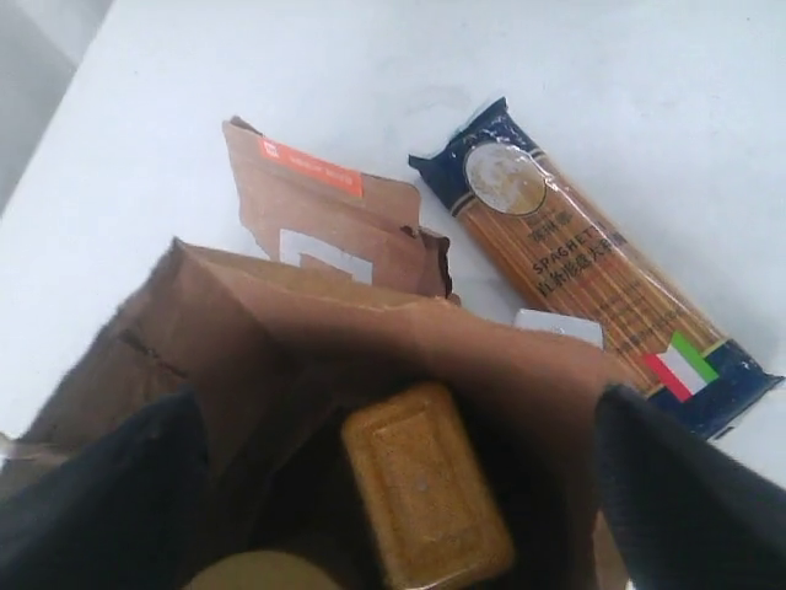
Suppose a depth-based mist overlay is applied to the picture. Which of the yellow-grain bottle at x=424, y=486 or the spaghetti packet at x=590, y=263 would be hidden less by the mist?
The yellow-grain bottle

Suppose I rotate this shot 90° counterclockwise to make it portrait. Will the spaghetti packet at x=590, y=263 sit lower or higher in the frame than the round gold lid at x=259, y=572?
Higher

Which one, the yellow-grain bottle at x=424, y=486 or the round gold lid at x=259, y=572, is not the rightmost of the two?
The round gold lid

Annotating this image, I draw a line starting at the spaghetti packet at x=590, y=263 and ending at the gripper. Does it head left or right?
Left

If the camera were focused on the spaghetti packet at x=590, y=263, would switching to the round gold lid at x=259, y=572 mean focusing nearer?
Yes

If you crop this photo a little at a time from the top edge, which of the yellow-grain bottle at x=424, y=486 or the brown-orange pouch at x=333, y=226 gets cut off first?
The brown-orange pouch

